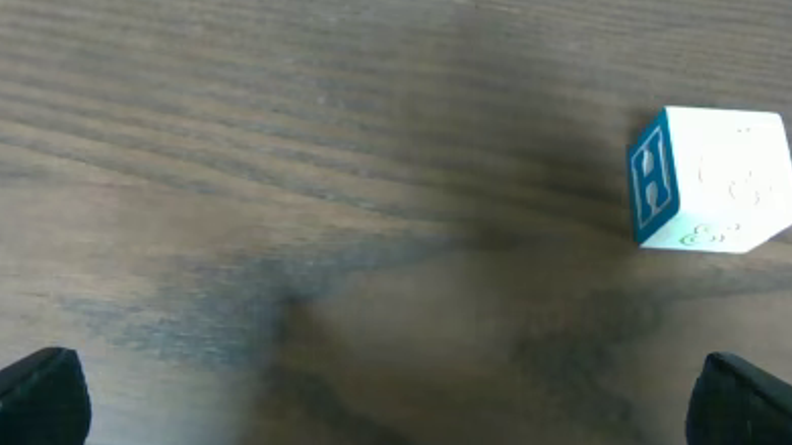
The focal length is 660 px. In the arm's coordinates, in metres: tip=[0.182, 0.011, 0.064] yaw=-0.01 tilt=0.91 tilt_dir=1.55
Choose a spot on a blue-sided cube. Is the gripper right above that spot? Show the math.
Blue-sided cube: at (650, 161)
Spot straight below the gripper: (369, 426)
Gap right in the image ≈ 0.075 m
Gap up in the image ≈ 0.066 m
Image right, in the arm's axes = (cos(yaw), sin(yaw)) = (cos(-0.01), sin(-0.01)) = (1.000, -0.010)
Image up, in the arm's axes = (-sin(yaw), cos(yaw)) = (0.010, 1.000)
Move = gap right * image right + gap up * image up = 0.075 * (1.000, -0.010) + 0.066 * (0.010, 1.000) = (0.076, 0.065) m
New position = tip + move = (0.182, 0.011) + (0.076, 0.065) = (0.258, 0.076) m
Distance to move = sqrt(0.076^2 + 0.065^2) = 0.100 m
Lined up (within 0.02 m)? 0.100 >= 0.02, so no
